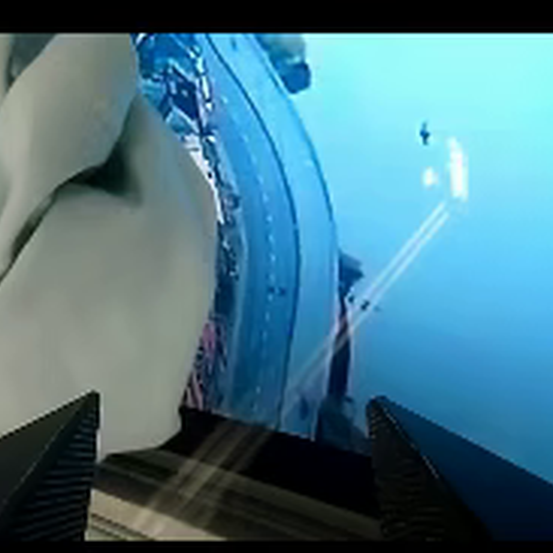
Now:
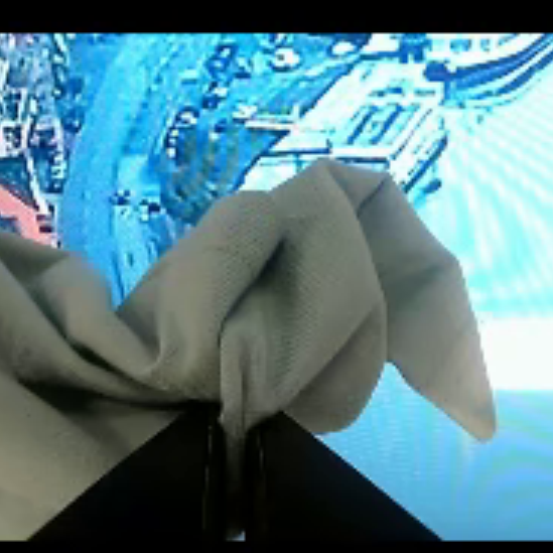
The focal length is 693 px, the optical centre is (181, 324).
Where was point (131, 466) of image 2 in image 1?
on the gripper
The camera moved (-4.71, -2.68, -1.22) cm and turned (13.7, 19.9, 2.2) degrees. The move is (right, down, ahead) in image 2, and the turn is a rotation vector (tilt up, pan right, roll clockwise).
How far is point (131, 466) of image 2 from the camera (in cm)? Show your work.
Match in image 1: it moves with the camera, so can't triangulate
Estimated depth ~ 11.2 cm
